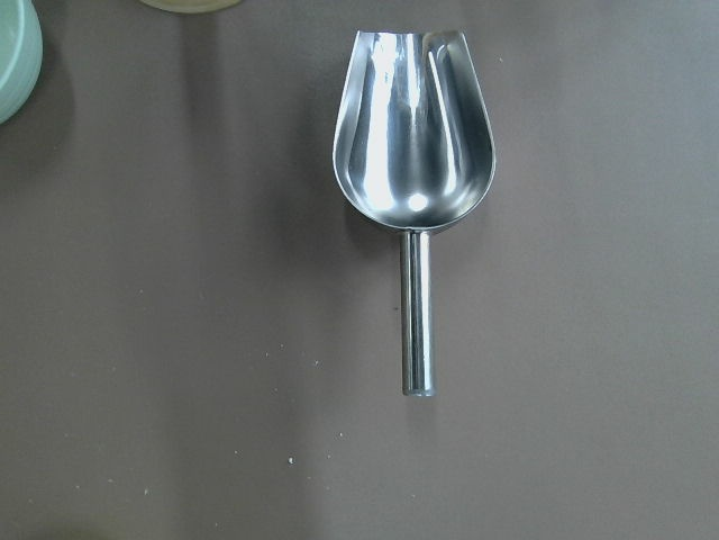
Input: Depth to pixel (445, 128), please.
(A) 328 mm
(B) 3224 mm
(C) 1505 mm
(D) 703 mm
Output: (A) 328 mm
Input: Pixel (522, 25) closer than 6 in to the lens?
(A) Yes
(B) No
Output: (B) No
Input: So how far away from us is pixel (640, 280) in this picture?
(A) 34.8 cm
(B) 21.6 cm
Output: (A) 34.8 cm
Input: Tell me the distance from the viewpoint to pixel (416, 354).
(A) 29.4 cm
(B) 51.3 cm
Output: (A) 29.4 cm
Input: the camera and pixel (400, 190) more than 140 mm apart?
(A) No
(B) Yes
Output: (B) Yes
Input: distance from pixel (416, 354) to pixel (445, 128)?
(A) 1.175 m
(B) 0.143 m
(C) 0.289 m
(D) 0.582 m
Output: (B) 0.143 m
